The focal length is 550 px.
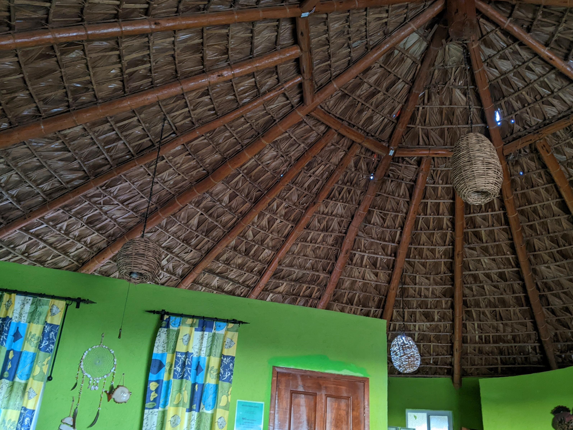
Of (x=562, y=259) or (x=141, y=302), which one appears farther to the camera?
(x=562, y=259)

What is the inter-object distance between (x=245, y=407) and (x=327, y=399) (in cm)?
101

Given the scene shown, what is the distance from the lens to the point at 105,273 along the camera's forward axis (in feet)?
26.0

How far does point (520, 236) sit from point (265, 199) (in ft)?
12.3

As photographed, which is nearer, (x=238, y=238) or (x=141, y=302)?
(x=141, y=302)

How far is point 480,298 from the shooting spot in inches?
361

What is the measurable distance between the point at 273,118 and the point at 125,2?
2.31 meters

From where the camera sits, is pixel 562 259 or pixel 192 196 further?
pixel 562 259

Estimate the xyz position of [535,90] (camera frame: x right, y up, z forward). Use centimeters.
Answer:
(295, 147, 650)

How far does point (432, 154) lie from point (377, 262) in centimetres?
228

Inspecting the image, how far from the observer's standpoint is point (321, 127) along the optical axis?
7015mm

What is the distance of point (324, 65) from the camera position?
629cm

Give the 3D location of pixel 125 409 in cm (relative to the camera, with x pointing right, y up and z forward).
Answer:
(-163, -196, 561)

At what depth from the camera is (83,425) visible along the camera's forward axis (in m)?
5.42

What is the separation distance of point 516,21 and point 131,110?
4.20 metres

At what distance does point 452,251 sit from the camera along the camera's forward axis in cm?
867

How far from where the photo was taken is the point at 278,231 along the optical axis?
26.4 feet

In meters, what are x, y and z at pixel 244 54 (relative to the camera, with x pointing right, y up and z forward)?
(-0.44, 1.66, 5.80)

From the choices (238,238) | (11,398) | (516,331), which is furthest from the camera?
(516,331)

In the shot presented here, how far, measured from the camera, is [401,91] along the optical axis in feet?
22.2

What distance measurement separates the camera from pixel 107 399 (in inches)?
220

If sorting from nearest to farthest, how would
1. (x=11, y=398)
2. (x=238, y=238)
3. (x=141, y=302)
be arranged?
(x=11, y=398) → (x=141, y=302) → (x=238, y=238)

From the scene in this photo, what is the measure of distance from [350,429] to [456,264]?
11.0 feet
